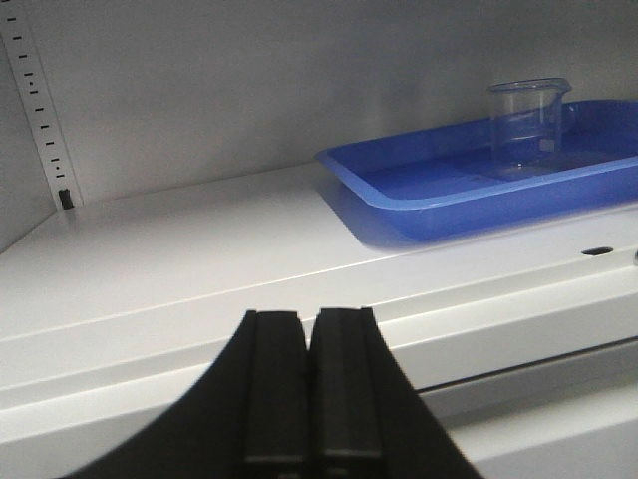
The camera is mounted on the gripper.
Prompt: Depth estimate for pixel column 562, row 300, please. Tell me briefly.
Response: Along the camera's viewing axis, pixel column 562, row 300 is 23.3 cm out.

Prompt: Pixel column 512, row 421 farther than pixel column 279, row 430 by? Tell me briefly.
Response: With pixel column 279, row 430 set to zero depth, pixel column 512, row 421 sits at 16.8 cm.

Prompt: Camera-to-pixel column 122, row 82 range? Tell me briefly.
Response: Relative to the camera, pixel column 122, row 82 sits at a depth of 57.4 cm.

Prompt: What's the depth of pixel column 181, row 455 in this frame? Tell me briefly.
Response: The camera is separated from pixel column 181, row 455 by 6.7 cm.

